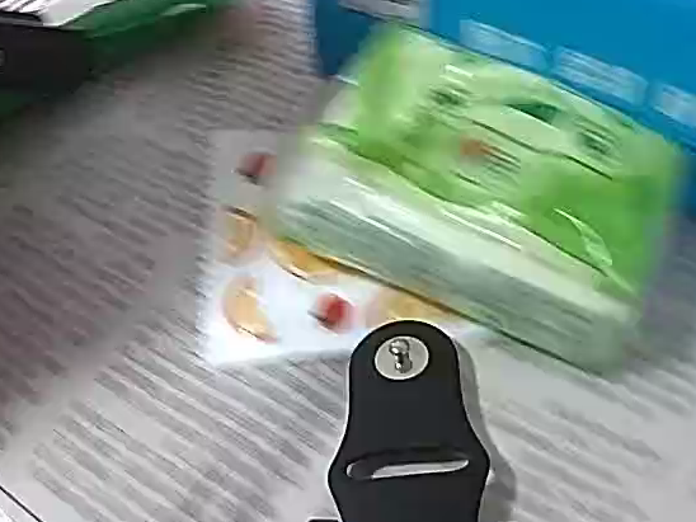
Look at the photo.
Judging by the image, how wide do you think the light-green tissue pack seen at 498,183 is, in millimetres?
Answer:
roughly 52 mm
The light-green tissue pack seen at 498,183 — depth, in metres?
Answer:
roughly 0.143 m
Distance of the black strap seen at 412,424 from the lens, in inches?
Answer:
roughly 5.5 in
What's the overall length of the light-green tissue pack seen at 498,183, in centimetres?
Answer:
roughly 7.3 cm
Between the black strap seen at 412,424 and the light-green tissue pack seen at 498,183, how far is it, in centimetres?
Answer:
roughly 4.7 cm
